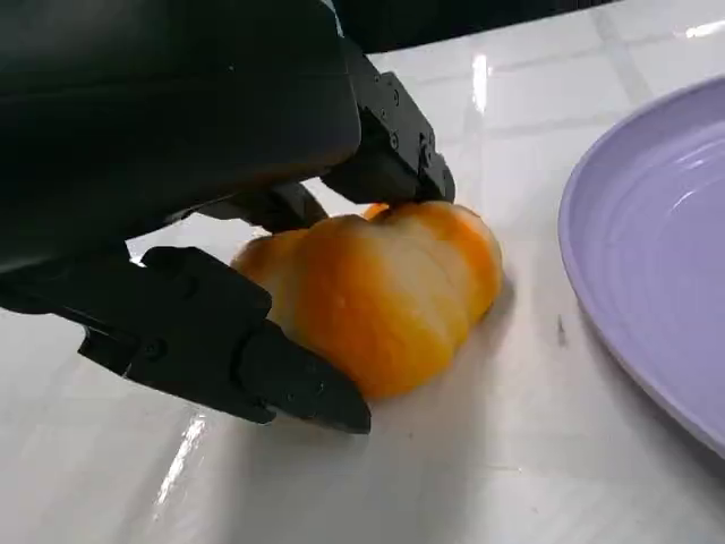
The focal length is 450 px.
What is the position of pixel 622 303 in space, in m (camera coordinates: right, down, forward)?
(0.082, 0.010, 0.143)

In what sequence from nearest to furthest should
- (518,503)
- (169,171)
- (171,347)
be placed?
(169,171)
(171,347)
(518,503)

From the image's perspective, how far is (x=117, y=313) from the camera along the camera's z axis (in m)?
0.076

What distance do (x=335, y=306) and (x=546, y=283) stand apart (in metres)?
0.085

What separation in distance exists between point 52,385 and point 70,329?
36mm

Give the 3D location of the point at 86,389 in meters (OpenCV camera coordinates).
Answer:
(-0.122, 0.050, 0.191)

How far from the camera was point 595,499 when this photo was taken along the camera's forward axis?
111 millimetres

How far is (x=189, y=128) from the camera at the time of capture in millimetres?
63

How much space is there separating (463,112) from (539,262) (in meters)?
0.142

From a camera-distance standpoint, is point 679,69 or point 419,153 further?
point 679,69

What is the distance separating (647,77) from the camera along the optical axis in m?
0.247

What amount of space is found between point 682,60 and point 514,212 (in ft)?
0.515

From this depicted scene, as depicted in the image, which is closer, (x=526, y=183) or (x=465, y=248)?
(x=465, y=248)

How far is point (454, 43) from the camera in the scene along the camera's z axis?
36.5 centimetres

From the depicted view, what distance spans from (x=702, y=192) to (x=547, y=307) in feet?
0.250

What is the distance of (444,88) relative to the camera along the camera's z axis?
0.308 m

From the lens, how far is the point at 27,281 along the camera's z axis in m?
0.066

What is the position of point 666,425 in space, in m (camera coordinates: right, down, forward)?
(0.080, 0.041, 0.118)

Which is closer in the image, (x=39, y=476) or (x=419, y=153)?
(x=419, y=153)

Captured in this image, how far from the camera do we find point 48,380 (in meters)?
0.202

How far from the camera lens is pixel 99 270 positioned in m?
0.074

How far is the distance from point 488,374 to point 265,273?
7.7 cm

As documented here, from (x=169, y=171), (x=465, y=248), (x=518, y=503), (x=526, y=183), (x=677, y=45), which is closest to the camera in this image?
(x=169, y=171)
